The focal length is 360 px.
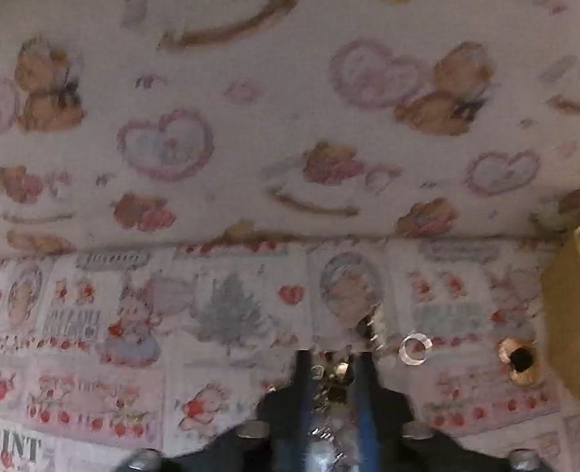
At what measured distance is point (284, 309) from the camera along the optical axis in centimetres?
14.8

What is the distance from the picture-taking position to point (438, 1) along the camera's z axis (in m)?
0.075

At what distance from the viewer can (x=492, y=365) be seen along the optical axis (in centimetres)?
12.8

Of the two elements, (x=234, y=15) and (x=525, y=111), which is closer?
(x=234, y=15)

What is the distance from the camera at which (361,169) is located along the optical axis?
0.131 metres

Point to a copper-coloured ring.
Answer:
(521, 361)

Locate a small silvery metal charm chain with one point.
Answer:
(332, 421)

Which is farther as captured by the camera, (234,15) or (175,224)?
(175,224)

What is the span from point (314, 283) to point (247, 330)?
0.036 m

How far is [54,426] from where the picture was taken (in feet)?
0.370

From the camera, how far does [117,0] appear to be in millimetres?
72

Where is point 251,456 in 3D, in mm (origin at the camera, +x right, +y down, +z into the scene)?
(-10, 48, 67)

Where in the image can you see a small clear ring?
[415, 350]

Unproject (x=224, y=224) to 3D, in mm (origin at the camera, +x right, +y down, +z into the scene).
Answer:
(-29, -5, 157)

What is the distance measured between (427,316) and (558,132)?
98 millimetres

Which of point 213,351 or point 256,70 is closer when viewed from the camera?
point 256,70

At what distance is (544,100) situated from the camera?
0.097 meters

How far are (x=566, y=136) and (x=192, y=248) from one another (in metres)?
0.175

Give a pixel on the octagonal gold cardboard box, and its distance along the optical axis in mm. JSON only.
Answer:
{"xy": [563, 324], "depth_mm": 123}

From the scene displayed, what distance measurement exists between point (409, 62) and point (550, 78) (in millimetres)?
53

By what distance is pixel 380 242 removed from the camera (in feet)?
0.544
